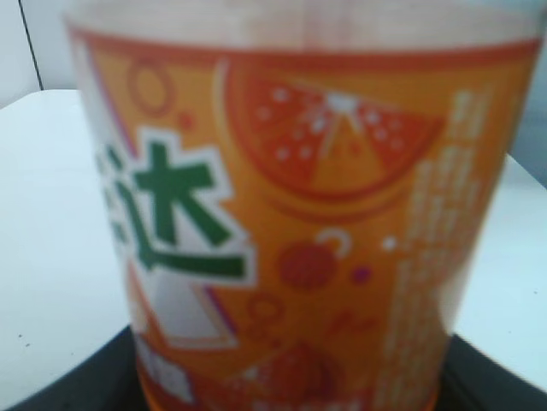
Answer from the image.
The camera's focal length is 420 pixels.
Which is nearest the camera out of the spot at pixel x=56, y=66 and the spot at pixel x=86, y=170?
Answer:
the spot at pixel x=86, y=170
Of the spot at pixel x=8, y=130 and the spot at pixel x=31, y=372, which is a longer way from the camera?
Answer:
the spot at pixel x=8, y=130
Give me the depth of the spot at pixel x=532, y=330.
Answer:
22.2 centimetres
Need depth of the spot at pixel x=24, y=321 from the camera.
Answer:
22.3 centimetres
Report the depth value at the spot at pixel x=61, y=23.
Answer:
57.5 centimetres
